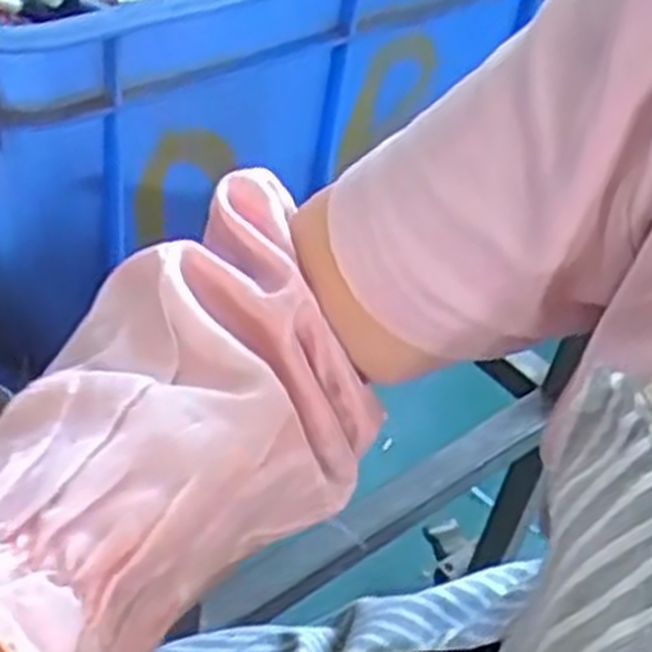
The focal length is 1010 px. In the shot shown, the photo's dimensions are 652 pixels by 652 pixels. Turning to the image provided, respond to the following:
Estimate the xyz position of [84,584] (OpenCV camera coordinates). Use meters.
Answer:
(-0.058, 0.062, 0.239)

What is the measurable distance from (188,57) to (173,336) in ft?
0.49

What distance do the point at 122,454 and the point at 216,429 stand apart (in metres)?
0.03

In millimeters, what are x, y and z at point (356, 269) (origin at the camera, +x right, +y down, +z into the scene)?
(9, -17, 310)

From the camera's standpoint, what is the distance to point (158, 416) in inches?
10.74

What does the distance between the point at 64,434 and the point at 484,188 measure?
0.438 feet

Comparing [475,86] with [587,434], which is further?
[475,86]

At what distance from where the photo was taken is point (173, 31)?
38.0 centimetres

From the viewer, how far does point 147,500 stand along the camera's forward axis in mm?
254

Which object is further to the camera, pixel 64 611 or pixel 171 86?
pixel 171 86

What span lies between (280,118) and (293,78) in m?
0.02

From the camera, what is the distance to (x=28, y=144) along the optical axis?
1.245ft

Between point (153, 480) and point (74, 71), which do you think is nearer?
point (153, 480)

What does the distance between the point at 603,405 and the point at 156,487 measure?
0.11m

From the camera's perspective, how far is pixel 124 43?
0.37 metres

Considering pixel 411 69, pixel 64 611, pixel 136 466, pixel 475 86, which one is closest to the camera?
pixel 64 611

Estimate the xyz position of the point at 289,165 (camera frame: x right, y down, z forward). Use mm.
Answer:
(-19, -79, 497)

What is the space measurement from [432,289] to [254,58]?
173mm

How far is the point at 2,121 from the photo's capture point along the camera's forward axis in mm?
370

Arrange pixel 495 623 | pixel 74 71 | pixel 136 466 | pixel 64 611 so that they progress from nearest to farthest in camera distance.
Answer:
pixel 64 611
pixel 136 466
pixel 74 71
pixel 495 623

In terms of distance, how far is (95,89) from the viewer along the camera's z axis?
385 millimetres

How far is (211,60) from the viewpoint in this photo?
0.41 meters

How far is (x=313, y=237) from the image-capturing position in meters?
0.33
